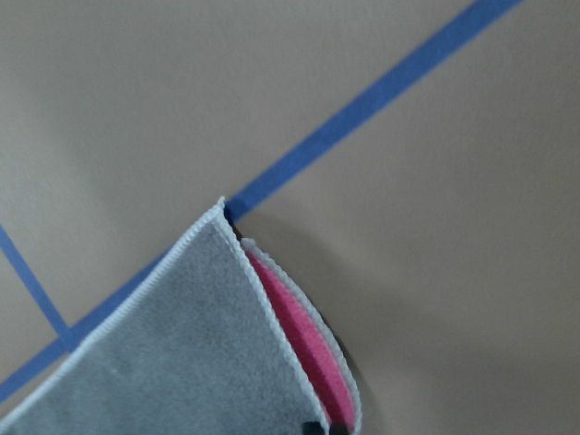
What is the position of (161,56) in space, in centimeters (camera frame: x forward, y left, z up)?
(21.1, 6.4, 8.0)

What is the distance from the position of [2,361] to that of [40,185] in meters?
0.13

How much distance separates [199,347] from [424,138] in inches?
5.95

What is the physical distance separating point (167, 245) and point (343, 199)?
0.10 metres

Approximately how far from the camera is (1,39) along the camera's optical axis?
0.24 meters

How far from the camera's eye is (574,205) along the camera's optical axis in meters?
0.17

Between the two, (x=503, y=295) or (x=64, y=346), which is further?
(x=64, y=346)

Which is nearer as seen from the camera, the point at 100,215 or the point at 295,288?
the point at 295,288

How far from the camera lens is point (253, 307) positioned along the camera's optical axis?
20.9cm

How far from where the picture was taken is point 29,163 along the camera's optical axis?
249mm

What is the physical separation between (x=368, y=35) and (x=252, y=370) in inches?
6.45

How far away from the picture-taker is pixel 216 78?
0.669 ft

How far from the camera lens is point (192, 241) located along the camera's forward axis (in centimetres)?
21.5

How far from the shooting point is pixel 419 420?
20.3 centimetres

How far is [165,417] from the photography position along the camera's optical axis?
0.23 m

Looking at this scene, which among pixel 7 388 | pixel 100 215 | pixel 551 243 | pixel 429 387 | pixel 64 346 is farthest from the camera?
pixel 7 388

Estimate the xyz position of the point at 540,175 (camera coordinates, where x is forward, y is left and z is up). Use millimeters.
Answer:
(169, -100, 17)

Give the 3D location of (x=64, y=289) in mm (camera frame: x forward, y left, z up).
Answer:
(258, 138, -44)

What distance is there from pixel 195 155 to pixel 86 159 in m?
0.07

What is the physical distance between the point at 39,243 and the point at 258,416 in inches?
6.59

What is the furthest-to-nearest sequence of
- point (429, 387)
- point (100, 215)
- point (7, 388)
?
point (7, 388) > point (100, 215) > point (429, 387)

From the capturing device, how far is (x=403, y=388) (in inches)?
7.98

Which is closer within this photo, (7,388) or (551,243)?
(551,243)
